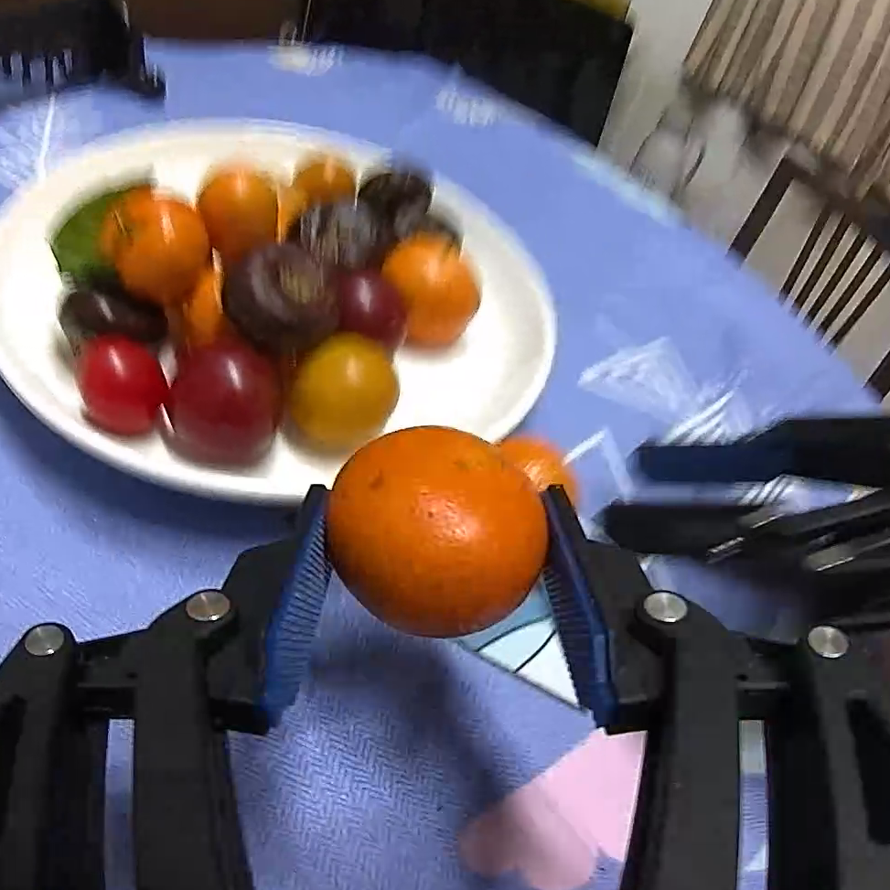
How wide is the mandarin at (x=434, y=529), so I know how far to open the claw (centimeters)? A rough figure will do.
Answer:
About 4 cm.
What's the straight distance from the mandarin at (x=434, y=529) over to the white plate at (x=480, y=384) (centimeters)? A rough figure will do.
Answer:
About 14 cm.
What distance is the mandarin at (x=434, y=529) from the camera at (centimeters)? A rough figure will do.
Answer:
About 10 cm.
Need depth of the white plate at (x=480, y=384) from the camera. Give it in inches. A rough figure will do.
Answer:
About 9 in.
